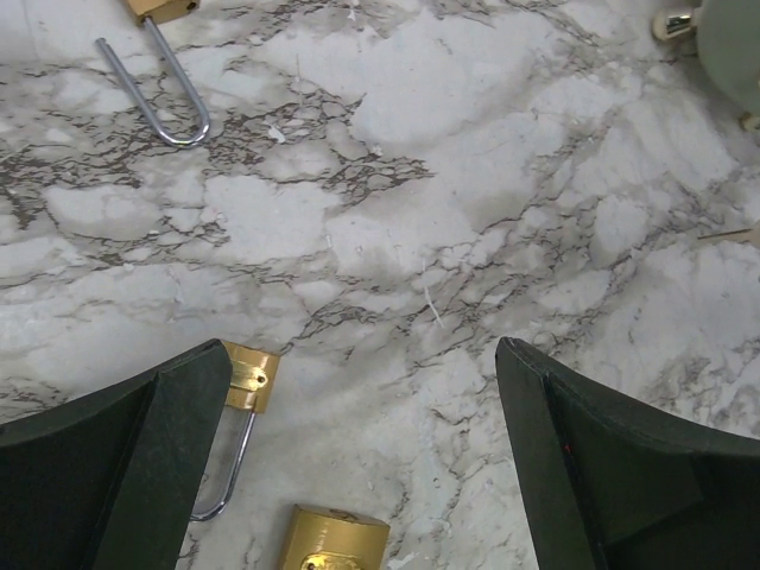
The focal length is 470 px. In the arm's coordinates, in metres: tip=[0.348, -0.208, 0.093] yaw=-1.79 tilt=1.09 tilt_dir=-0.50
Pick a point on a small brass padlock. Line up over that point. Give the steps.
Small brass padlock: at (252, 377)
Going straight down, the gripper lands at: (287, 353)
Error right in the image ~ -0.019 m
Error up in the image ~ -0.010 m
Image right, in the arm's axes = (cos(yaw), sin(yaw)) = (cos(-1.79), sin(-1.79)) = (-0.217, -0.976)
Image up, in the arm's axes = (-sin(yaw), cos(yaw)) = (0.976, -0.217)
Move = error right * image right + error up * image up = -0.019 * (-0.217, -0.976) + (-0.010) * (0.976, -0.217) = (-0.006, 0.021) m
Target = tip + move = (0.348, -0.208) + (-0.006, 0.021) = (0.342, -0.187) m
Distance to move = sqrt((-0.006)**2 + 0.021**2) = 0.022 m
Lined up before moving (within 0.02 m)? 0.022 >= 0.02, so no
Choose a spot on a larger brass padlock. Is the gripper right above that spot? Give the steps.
Larger brass padlock: at (333, 540)
Going straight down, the gripper lands at: (287, 353)
Error right in the image ~ 0.018 m
Error up in the image ~ -0.082 m
Image right, in the arm's axes = (cos(yaw), sin(yaw)) = (cos(-1.79), sin(-1.79)) = (-0.217, -0.976)
Image up, in the arm's axes = (-sin(yaw), cos(yaw)) = (0.976, -0.217)
Move = error right * image right + error up * image up = 0.018 * (-0.217, -0.976) + (-0.082) * (0.976, -0.217) = (-0.084, 0.000) m
Target = tip + move = (0.348, -0.208) + (-0.084, 0.000) = (0.264, -0.208) m
Distance to move = sqrt((-0.084)**2 + 0.000**2) = 0.084 m
Lined up (within 0.02 m)? 0.084 >= 0.02, so no
